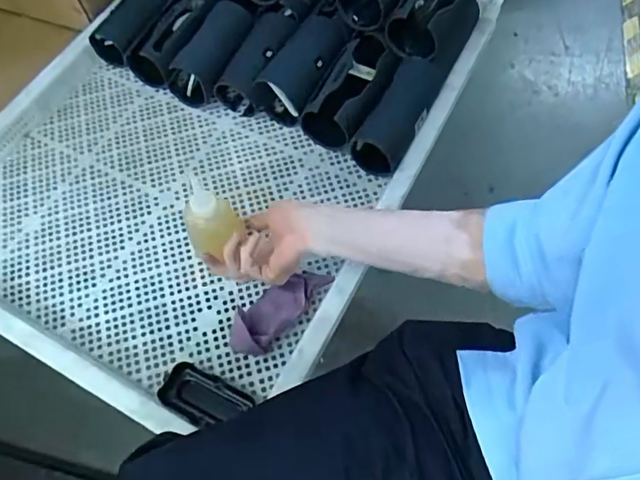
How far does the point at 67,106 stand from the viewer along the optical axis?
80.8 cm

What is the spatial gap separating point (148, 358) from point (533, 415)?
0.438 meters

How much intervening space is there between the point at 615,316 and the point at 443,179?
100.1cm

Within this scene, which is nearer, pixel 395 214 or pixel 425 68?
pixel 395 214

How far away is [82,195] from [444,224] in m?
0.520

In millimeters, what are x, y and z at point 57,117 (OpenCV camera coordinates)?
(-410, -192, 798)

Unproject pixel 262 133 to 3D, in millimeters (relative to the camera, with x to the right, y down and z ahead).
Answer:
(-85, -159, 762)

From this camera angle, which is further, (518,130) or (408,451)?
(518,130)

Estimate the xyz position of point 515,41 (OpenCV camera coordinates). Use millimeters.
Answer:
(566, -576, 1489)

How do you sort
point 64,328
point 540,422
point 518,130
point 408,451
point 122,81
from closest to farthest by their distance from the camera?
point 540,422 → point 408,451 → point 64,328 → point 122,81 → point 518,130

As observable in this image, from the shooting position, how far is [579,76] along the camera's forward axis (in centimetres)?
139.5

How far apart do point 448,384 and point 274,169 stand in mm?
377

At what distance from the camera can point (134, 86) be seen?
82.5 cm

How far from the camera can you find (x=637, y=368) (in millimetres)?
308

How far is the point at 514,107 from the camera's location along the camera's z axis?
131.8 cm

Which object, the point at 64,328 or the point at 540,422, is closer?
the point at 540,422

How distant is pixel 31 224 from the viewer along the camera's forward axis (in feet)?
2.363

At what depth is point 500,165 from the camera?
52.61 inches

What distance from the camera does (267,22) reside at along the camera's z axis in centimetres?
78.7

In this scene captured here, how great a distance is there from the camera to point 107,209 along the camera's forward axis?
72.7cm

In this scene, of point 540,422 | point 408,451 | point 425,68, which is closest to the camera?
point 540,422

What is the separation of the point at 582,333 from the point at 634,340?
5.4 cm

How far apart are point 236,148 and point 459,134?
719 millimetres
